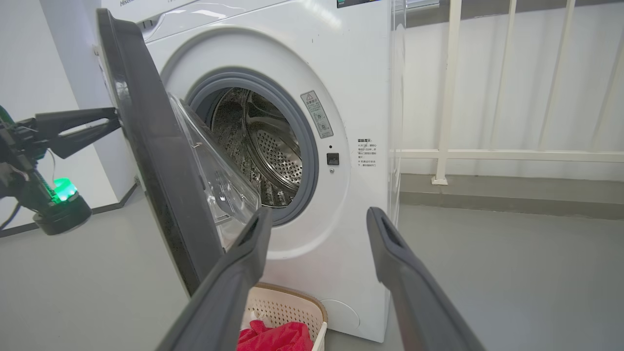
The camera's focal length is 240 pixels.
**Question:** So how far is point 276,52 from the steel drum @ 268,146?
1) 529mm
2) 980mm
**Answer:** 1

**Question:** What's the additional depth of point 457,207 compared with the steel drum @ 268,146?
1) 233mm
2) 107mm
3) 49mm
4) 23mm
**Answer:** 1

**Question:** Need depth of point 276,52 from the camera.
1) 190mm
2) 44mm
3) 92mm
4) 395mm
**Answer:** 4

**Question:** the basket @ 293,304 or the white railing @ 487,154 nearer to camera
1) the white railing
2) the basket
**Answer:** 2

